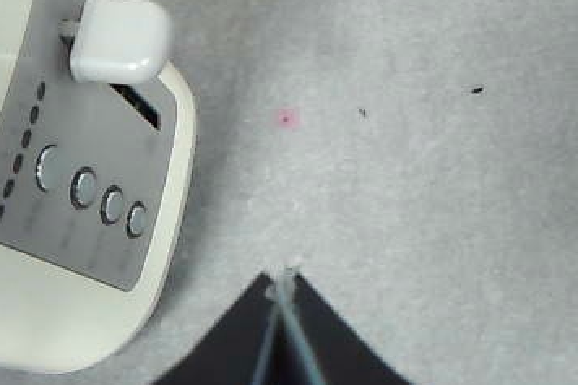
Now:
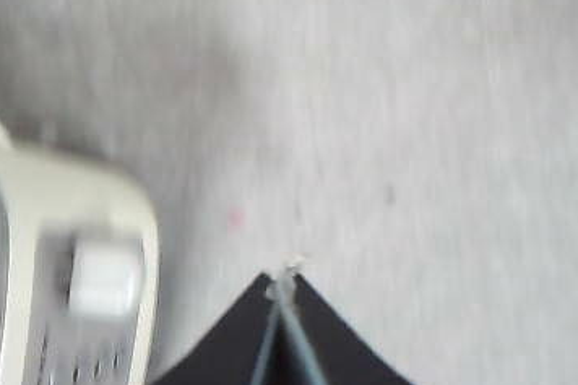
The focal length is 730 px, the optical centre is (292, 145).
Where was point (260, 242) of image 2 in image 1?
[315, 143]
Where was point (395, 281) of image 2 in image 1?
[484, 189]
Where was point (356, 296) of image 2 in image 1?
[433, 207]
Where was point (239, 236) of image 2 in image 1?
[291, 138]
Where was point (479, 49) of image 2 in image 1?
out of view
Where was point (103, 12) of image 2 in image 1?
out of view
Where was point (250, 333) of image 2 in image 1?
on the gripper
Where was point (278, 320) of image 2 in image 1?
on the gripper
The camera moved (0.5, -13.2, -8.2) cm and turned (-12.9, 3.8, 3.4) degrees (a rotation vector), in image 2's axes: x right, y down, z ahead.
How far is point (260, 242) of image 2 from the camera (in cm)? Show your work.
Match in image 1: (315, 143)
Lens distortion: small
Without the rotation = (315, 143) rotated by (12.9, -3.8, -3.4) degrees = (261, -24)
Parallax in y = -24 - 242 = -266 px
Pixels from centre = -24 - 145 = -169 px
Depth = (focal length · move down - pixels from centre · move ahead) / parallax = (730 · (-13.2) - (-169) · (-8.2)) / (-266) = (-9636 - 1385.8) / (-266) = -11021.8 / (-266) = 41.4 cm
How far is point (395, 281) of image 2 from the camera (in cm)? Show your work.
Match in image 1: (484, 189)
Lens distortion: small
Without the rotation = (484, 189) rotated by (12.9, -3.8, -3.4) degrees = (432, 14)
Parallax in y = 14 - 281 = -267 px
Pixels from centre = 14 - 145 = -131 px
Depth = (focal length · move down - pixels from centre · move ahead) / parallax = (730 · (-13.2) - (-131) · (-8.2)) / (-267) = (-9636 - 1074.2) / (-267) = -10710.2 / (-267) = 40.1 cm
